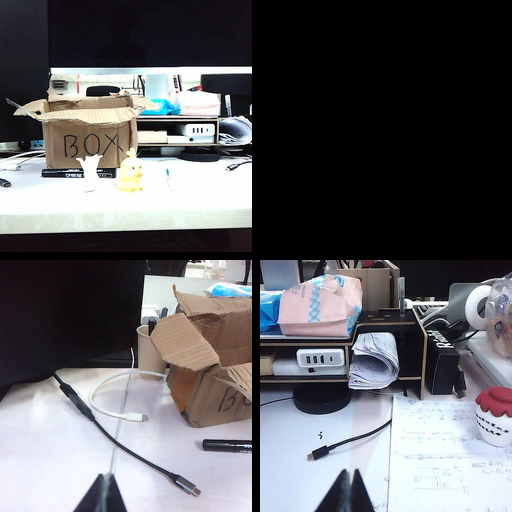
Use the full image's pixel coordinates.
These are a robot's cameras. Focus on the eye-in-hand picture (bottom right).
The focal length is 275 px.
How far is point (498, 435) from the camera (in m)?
0.355
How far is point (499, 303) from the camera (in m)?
0.484
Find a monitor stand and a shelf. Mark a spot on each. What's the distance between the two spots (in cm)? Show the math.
Monitor stand: at (321, 399), depth ≈ 45.2 cm
Shelf: at (378, 318), depth ≈ 55.5 cm
Gap across the image ≈ 17.7 cm
Depth gap = 55.5 − 45.2 = 10.3 cm
Distance = √(gap across the image² + depth gap²) = √(17.7² + 10.3²) = 20.5 cm
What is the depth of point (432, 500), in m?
0.295
